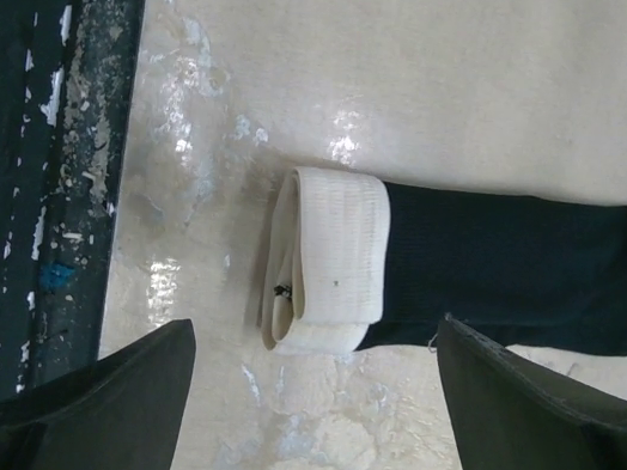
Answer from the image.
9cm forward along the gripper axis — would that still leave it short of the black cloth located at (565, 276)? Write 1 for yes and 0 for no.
0
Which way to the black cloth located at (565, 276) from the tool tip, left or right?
Right
